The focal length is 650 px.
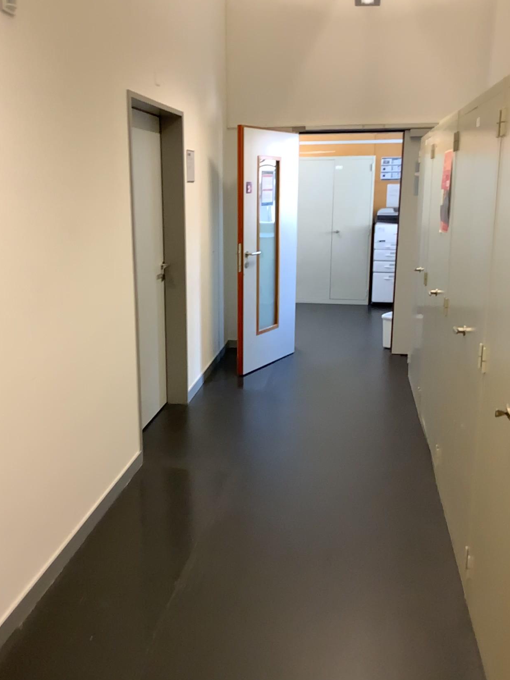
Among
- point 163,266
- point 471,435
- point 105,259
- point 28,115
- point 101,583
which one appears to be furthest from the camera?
point 163,266

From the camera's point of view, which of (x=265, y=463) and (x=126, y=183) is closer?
(x=126, y=183)

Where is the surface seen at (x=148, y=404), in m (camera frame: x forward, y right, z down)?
(4.44, -0.73, 0.44)

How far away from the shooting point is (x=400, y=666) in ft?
7.23

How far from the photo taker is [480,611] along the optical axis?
2101 mm

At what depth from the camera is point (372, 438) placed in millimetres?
4079

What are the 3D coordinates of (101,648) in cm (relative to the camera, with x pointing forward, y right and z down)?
(226, -52, 105)

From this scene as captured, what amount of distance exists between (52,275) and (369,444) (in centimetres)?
226

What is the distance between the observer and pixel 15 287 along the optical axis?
7.37 feet

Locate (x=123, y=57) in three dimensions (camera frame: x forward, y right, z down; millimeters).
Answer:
(3174, -650, -1401)

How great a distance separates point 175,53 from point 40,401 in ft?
8.70

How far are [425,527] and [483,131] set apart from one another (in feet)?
5.80

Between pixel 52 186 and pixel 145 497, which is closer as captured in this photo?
pixel 52 186

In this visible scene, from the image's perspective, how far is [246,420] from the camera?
4410 millimetres

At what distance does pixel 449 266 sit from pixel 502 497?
1.06 meters

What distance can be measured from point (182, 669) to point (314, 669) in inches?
17.1

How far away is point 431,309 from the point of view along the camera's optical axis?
3850 mm

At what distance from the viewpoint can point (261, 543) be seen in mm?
2917

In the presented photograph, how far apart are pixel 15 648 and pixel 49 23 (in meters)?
2.24

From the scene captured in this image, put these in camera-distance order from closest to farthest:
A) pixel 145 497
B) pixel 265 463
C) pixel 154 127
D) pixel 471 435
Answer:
pixel 471 435 < pixel 145 497 < pixel 265 463 < pixel 154 127

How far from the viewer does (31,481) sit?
96.6 inches

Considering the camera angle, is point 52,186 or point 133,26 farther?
point 133,26

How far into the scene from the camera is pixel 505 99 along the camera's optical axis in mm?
2165
